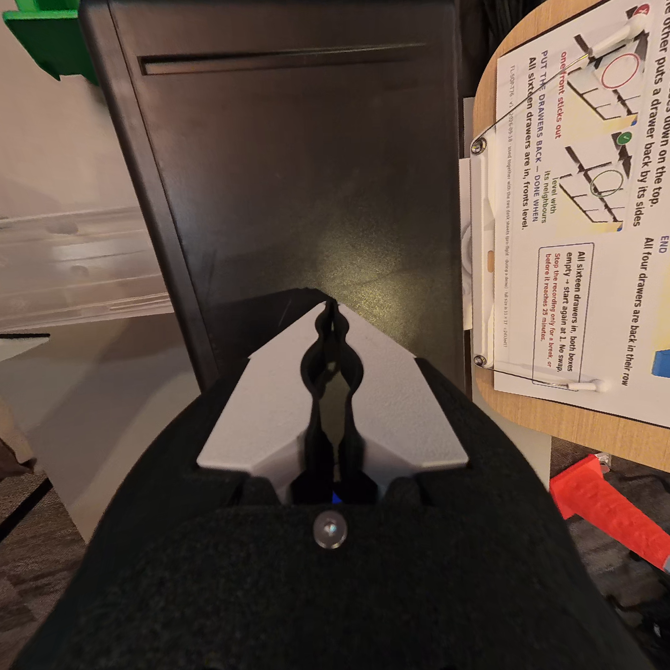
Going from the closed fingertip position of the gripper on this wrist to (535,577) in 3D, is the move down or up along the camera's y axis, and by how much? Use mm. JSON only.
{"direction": "down", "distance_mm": 53}

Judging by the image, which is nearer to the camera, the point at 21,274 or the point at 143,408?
the point at 21,274

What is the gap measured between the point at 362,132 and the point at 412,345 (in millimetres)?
115

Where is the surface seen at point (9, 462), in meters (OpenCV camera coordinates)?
(-0.472, 0.185, 0.407)

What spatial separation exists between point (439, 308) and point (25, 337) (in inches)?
9.15

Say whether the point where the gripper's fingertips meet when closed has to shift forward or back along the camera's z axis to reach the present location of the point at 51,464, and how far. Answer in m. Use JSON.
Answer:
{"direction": "forward", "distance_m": 0.201}

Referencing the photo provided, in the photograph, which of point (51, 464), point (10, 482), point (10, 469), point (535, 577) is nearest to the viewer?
point (535, 577)

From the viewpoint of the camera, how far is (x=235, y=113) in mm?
124

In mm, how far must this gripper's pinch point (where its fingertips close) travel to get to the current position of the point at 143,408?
337

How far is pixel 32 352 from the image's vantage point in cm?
31.9

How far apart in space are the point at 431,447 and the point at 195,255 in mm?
130

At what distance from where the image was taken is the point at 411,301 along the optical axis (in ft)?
0.54

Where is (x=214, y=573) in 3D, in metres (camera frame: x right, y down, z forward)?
(-0.019, 0.038, 0.044)

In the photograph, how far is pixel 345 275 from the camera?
0.15 metres

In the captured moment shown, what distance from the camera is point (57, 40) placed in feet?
0.67

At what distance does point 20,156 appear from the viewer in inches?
10.80

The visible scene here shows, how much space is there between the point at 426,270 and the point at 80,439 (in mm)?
450

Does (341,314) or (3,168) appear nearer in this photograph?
(341,314)

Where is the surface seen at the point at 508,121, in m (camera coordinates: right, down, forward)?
(0.136, -0.167, 0.220)

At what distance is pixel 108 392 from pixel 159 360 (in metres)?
0.07

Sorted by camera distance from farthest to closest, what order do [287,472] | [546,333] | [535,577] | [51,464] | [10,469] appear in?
[10,469] → [51,464] → [546,333] → [287,472] → [535,577]

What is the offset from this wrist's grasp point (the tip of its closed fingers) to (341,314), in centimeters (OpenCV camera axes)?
(0.4, 0.6, -3.1)

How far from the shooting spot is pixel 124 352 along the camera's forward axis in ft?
1.11

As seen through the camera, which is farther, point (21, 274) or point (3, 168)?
point (3, 168)

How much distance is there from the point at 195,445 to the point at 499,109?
11.95 inches

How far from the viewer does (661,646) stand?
2016 mm

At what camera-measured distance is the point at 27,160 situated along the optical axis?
0.906ft
